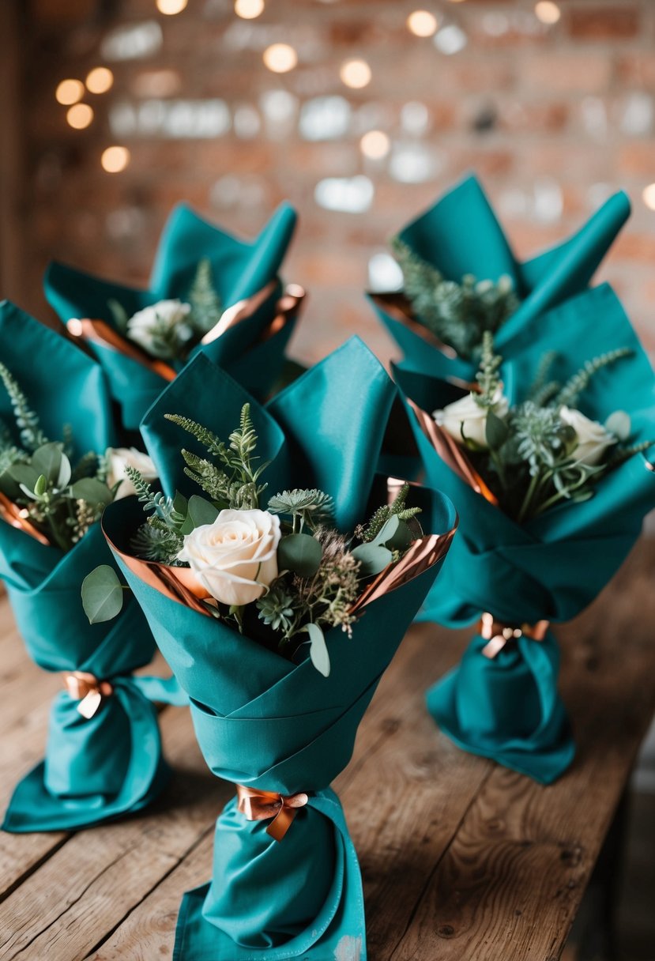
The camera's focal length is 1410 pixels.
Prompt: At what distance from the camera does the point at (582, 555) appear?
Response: About 112.8 cm.

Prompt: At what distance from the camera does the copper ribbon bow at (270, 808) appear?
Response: About 96.9 cm.

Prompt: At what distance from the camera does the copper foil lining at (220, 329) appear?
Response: About 121.9 cm.

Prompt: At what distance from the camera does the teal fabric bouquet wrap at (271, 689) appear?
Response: About 90.6 cm.

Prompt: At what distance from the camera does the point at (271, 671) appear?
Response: About 91.1 cm.

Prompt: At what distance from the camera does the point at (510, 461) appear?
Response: About 111.4 cm.

